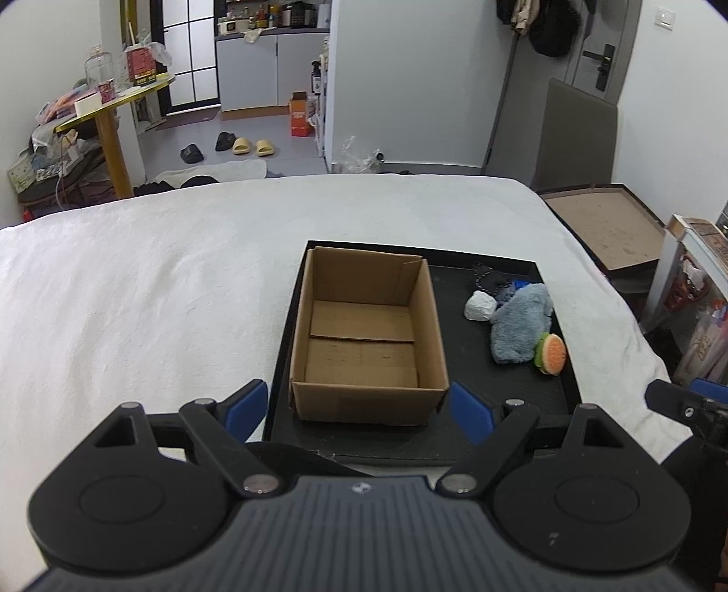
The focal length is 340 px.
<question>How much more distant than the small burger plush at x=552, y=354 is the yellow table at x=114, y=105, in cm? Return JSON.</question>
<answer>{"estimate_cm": 20.8}</answer>
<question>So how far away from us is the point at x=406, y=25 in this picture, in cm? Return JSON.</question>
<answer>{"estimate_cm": 114.1}</answer>
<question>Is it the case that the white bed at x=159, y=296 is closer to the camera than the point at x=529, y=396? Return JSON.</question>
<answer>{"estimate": false}</answer>
